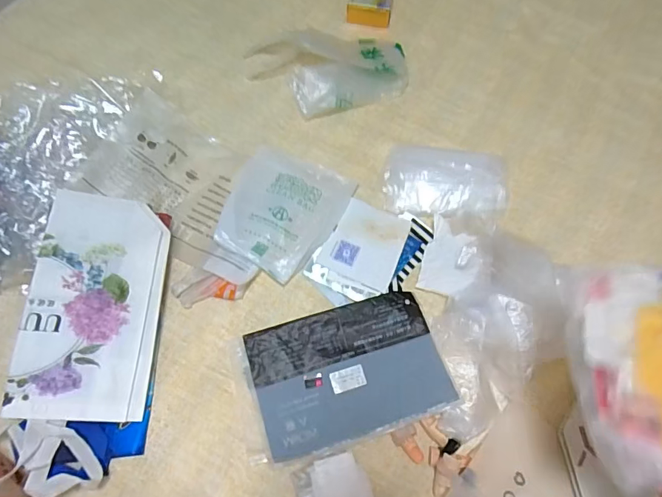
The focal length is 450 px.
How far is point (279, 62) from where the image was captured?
2.753 feet

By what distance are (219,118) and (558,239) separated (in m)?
0.617

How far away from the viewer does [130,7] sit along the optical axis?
2.776 ft

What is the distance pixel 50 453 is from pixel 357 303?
456mm

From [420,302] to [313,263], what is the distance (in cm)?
18.0

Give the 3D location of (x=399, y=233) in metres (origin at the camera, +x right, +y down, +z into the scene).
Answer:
(0.112, -0.024, 0.730)

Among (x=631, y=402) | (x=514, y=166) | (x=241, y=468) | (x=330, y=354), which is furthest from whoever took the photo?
(x=514, y=166)

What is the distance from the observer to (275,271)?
683 mm

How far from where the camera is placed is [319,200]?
2.367 ft

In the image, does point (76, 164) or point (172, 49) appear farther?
point (172, 49)

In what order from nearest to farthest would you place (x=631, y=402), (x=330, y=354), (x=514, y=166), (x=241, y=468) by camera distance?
(x=631, y=402), (x=241, y=468), (x=330, y=354), (x=514, y=166)

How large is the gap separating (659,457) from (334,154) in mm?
591

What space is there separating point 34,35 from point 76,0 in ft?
0.340

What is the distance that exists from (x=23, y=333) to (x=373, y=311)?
0.485m

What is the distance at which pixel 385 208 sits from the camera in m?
0.754

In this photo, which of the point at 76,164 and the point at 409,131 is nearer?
the point at 76,164

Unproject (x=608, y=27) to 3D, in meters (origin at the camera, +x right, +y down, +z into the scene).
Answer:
(0.548, -0.437, 0.886)

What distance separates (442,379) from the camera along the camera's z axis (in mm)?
653

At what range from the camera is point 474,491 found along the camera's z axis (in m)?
0.579

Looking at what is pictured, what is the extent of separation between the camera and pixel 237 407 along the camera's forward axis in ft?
2.072

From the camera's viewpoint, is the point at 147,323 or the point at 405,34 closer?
the point at 147,323

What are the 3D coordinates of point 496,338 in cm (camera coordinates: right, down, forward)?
(23.9, 13.0, 64.9)

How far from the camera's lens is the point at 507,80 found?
839 millimetres
